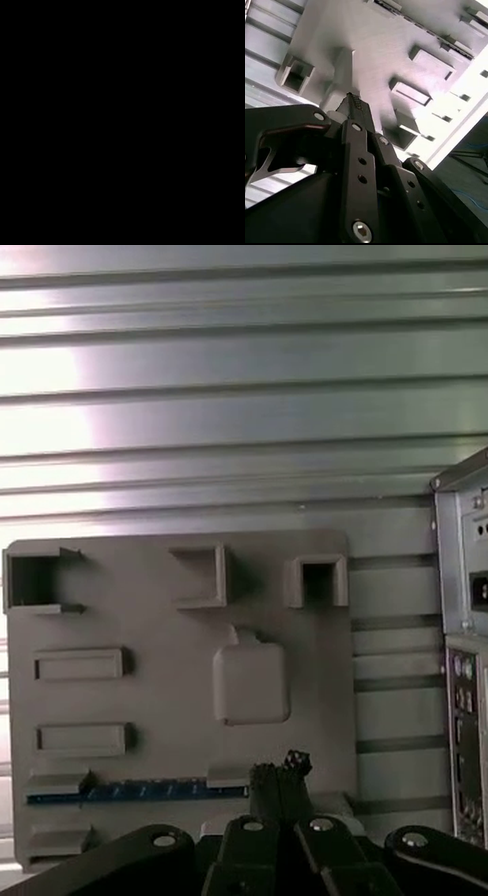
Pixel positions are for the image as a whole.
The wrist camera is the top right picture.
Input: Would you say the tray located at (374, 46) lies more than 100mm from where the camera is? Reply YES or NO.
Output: YES.
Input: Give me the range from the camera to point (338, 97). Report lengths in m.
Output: 0.198m.
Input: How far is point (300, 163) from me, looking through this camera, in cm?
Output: 11.4cm.
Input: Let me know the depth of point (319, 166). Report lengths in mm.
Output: 114mm.
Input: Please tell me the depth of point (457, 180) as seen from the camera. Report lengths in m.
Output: 1.618m.
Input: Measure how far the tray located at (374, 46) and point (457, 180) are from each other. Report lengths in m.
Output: 1.487m.
